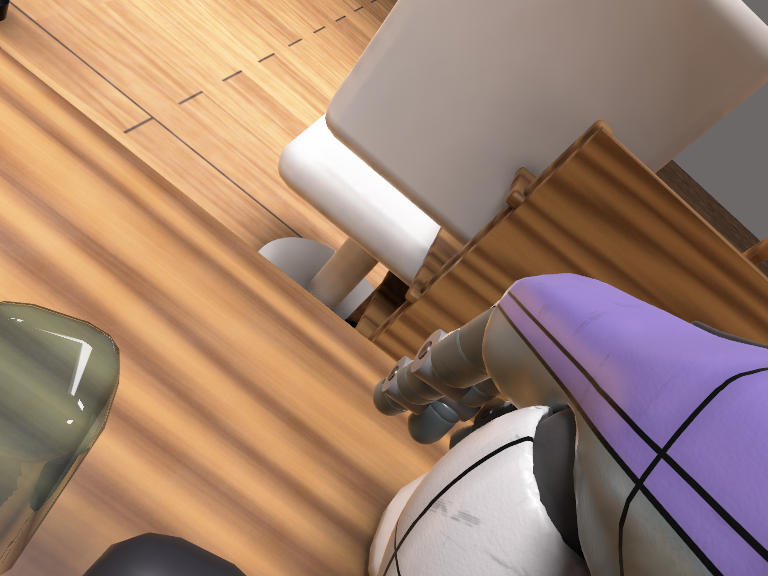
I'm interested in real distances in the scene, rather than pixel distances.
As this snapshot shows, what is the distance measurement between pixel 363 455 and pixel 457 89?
0.650 metres

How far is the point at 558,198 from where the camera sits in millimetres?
870

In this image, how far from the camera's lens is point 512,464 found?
0.086 meters

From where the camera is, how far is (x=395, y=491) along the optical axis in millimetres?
479

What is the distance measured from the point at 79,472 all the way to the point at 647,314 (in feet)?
1.161

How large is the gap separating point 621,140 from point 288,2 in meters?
2.216

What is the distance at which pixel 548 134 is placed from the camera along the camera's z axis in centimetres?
93.4

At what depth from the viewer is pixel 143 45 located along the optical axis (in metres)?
1.916

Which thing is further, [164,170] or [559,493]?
[164,170]

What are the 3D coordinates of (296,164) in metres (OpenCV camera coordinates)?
(-0.167, -0.235, 1.154)

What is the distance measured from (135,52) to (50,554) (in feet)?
6.144

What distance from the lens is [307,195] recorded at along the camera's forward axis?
1180mm

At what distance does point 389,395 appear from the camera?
200mm

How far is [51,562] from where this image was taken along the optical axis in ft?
1.054

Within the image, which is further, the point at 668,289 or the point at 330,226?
the point at 330,226

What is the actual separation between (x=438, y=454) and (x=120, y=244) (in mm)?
314

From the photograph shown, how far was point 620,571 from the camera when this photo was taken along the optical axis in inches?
2.62

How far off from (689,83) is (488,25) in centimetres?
29.1

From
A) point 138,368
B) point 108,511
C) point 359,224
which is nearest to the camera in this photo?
point 108,511

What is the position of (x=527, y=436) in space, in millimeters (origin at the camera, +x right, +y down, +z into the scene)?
(21, 22, 88)

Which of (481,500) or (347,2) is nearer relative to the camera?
(481,500)

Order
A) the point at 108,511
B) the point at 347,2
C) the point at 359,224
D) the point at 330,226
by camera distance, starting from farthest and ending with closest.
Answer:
the point at 347,2 > the point at 330,226 > the point at 359,224 > the point at 108,511

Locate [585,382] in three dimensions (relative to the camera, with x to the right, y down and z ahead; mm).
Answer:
(29, 14, 87)
